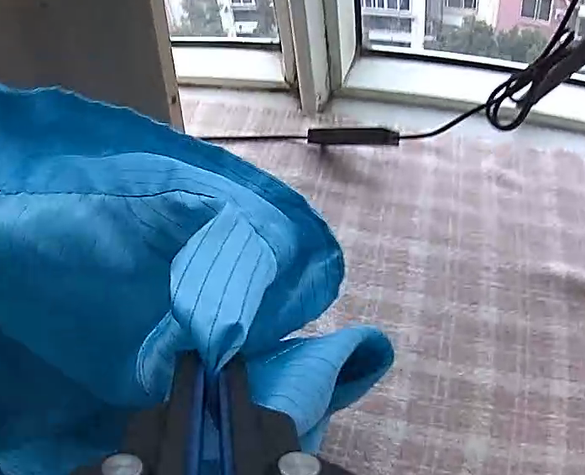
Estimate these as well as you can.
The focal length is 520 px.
Operator: From the camera, how far is the surface at [253, 435]?
Robot: Looks like 8.7 centimeters.
Operator: Estimate how far from the lens the surface at [191, 413] is.
Robot: Estimated at 9.1 centimeters.
Operator: Between the surface at [253, 435] and the surface at [122, 248], how far is it?
Robot: Looks like 7.4 centimeters.
